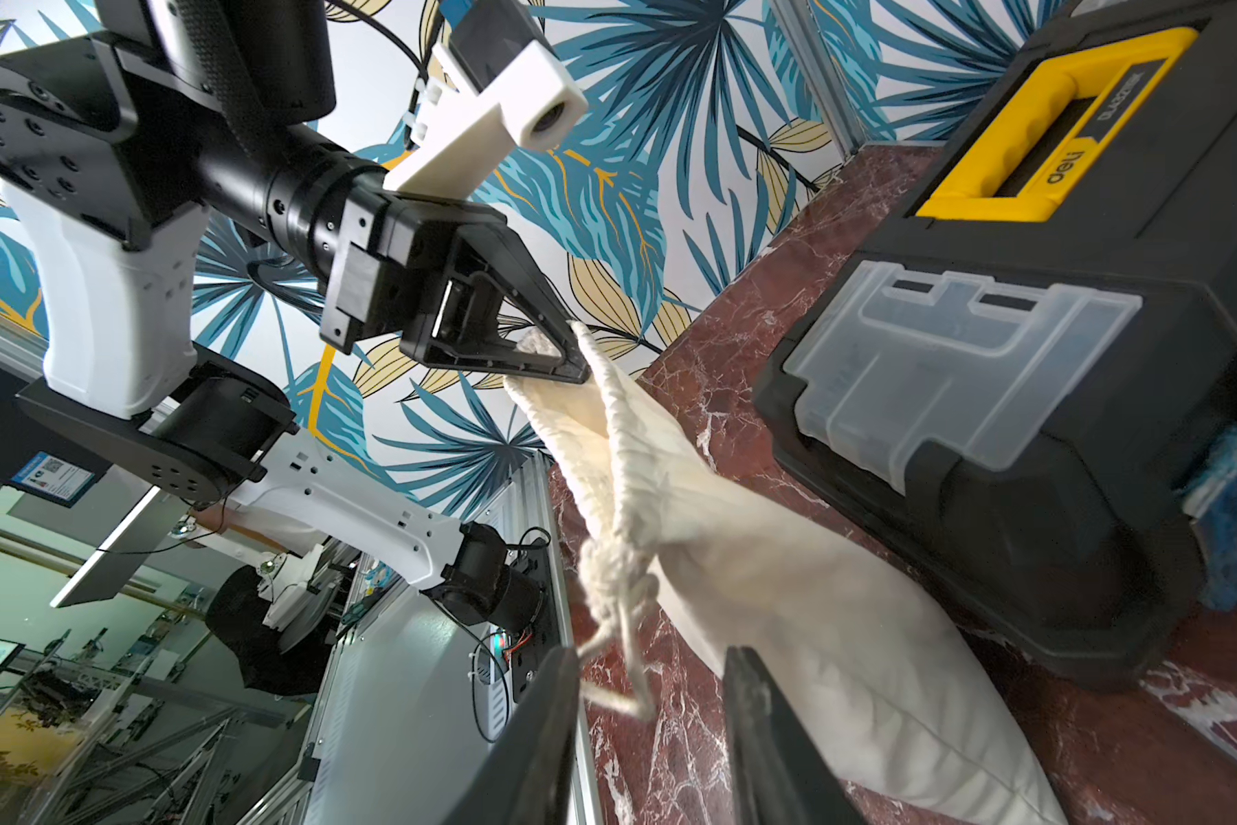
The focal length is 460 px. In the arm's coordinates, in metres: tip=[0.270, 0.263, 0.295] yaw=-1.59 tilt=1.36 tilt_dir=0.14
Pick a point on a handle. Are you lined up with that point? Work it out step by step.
Handle: pixel (1065, 166)
Spot straight below the gripper: (841, 780)
Gap right in the picture: about 0.184 m
Gap up in the picture: about 0.211 m
Picture right, in the arm's axes = (cos(yaw), sin(yaw)) = (cos(-1.59), sin(-1.59)) = (-0.019, -1.000)
Picture up, in the arm's axes = (-sin(yaw), cos(yaw)) = (1.000, -0.019)
Move = gap right * picture right + gap up * picture up = 0.184 * (-0.019, -1.000) + 0.211 * (1.000, -0.019) = (0.208, -0.188) m
Target = tip + move = (0.270, 0.263) + (0.208, -0.188) = (0.478, 0.075) m
Distance to move = sqrt(0.208^2 + (-0.188)^2) = 0.280 m
Lined up (within 0.02 m)? 0.280 >= 0.02, so no
